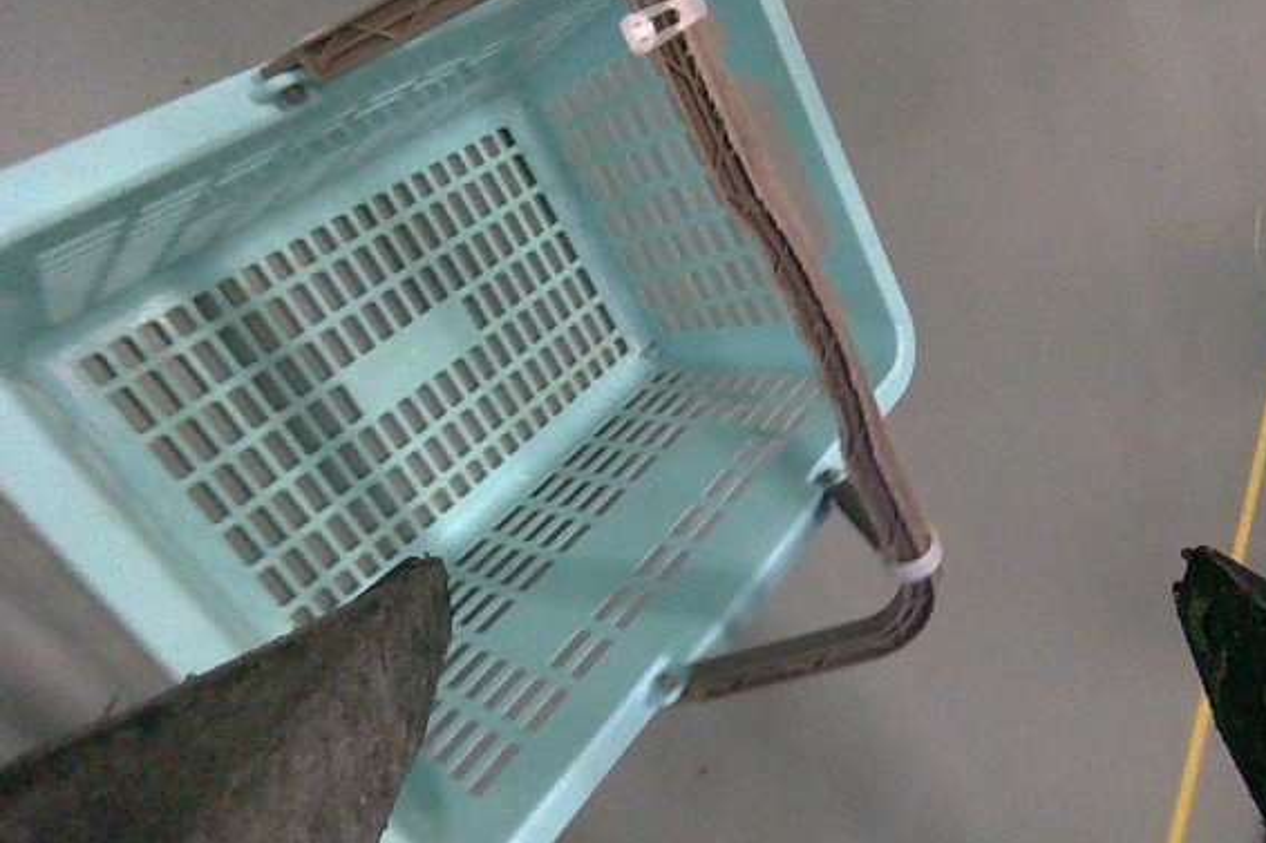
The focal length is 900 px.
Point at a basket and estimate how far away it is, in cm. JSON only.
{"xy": [459, 285], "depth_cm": 54.1}
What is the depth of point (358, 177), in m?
0.500
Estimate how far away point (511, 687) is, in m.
0.413
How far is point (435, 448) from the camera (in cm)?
52.9
